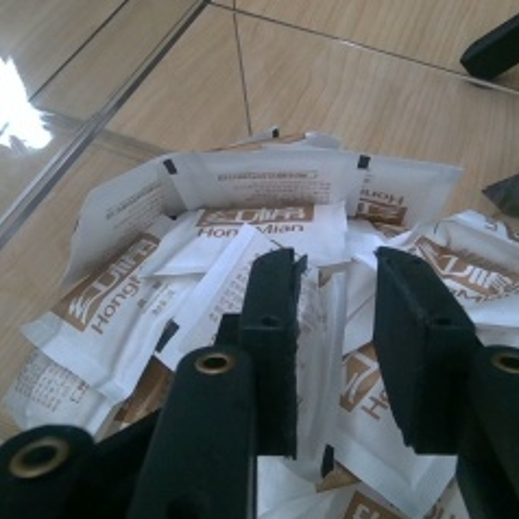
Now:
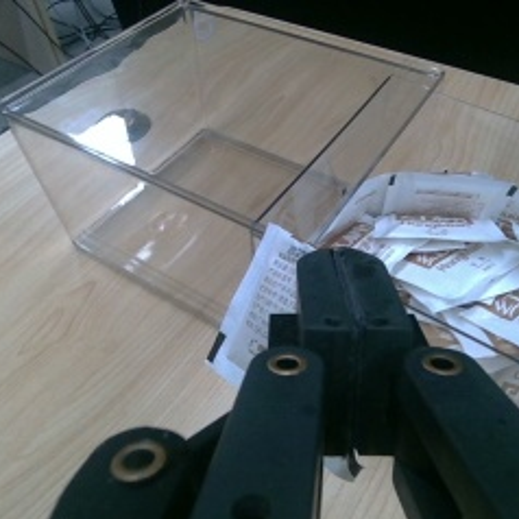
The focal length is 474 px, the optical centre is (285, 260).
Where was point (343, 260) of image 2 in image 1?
moved
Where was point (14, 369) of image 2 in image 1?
out of view
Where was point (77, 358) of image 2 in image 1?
out of view
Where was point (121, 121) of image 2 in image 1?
out of view
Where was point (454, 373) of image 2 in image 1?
on the gripper
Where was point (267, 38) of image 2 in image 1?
out of view
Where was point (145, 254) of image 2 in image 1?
out of view
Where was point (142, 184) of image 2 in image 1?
out of view
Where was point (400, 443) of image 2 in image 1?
on the gripper
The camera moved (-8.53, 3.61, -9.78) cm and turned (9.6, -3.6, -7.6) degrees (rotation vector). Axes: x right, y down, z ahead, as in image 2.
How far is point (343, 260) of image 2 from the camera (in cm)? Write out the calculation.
Match in image 1: it moved, so can't triangulate
Depth by eye ~ 11.4 cm
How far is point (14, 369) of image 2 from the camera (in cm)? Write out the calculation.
Match in image 1: out of view, so can't triangulate
Depth by eye ~ 26.7 cm
